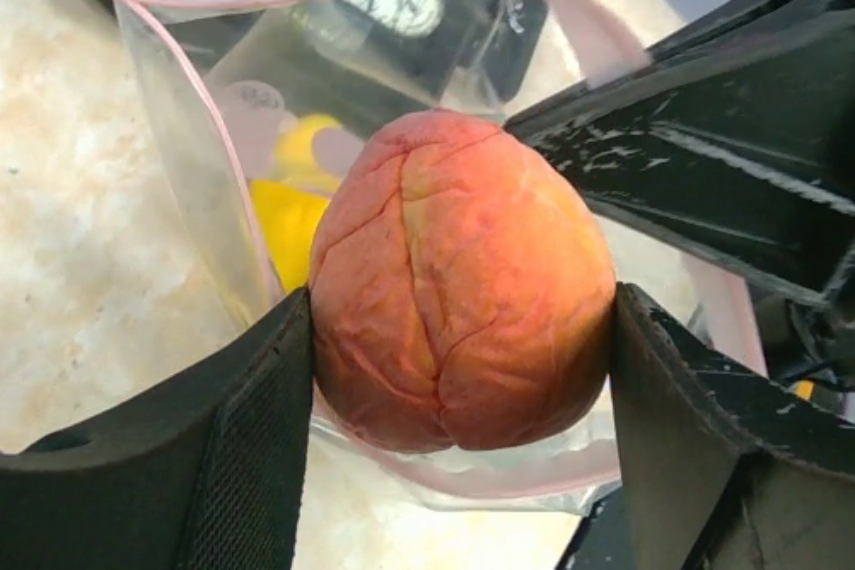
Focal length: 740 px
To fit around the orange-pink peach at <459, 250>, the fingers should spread 5.5 cm.
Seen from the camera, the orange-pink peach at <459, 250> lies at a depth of 12.4 cm.
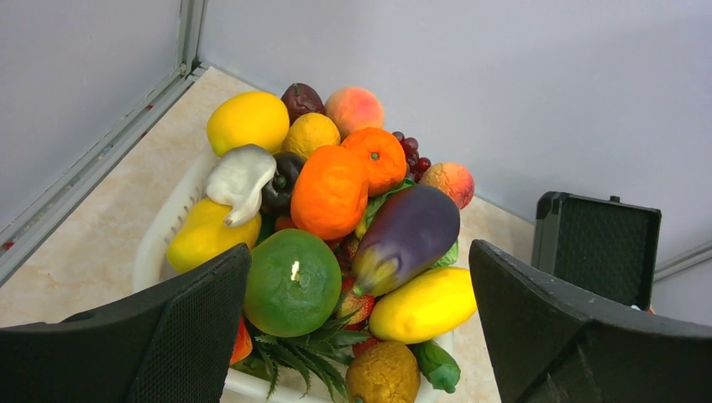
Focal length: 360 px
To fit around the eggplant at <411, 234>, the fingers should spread 6.2 cm.
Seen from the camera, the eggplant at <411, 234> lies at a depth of 30.0 cm.
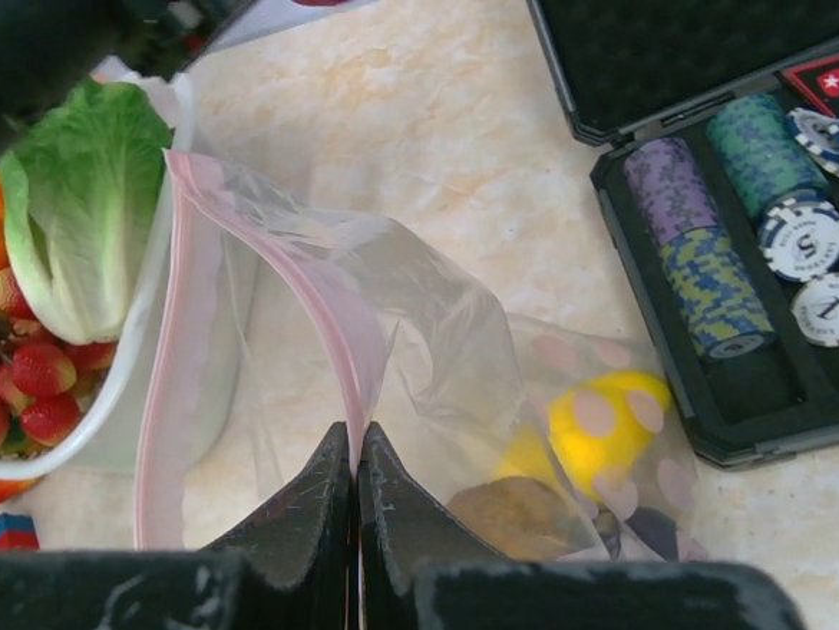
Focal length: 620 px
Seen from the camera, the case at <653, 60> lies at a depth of 39.8 cm.
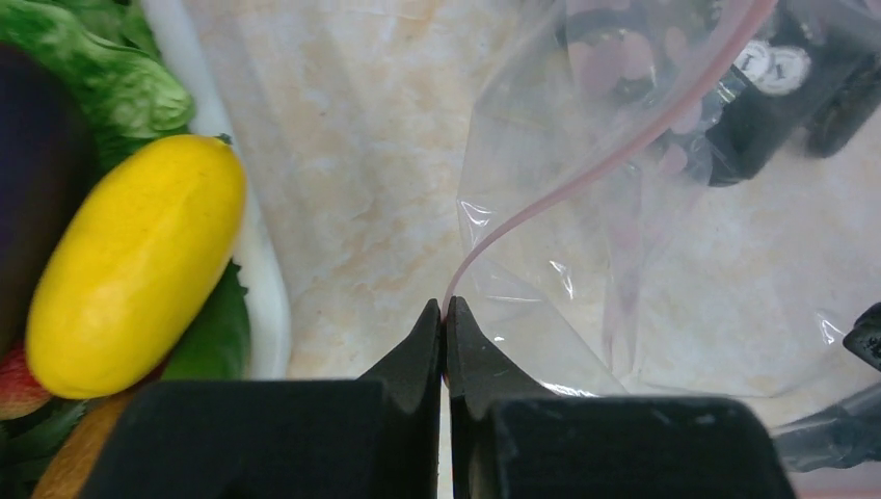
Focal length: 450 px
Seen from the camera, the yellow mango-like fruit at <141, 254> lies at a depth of 15.9 cm.
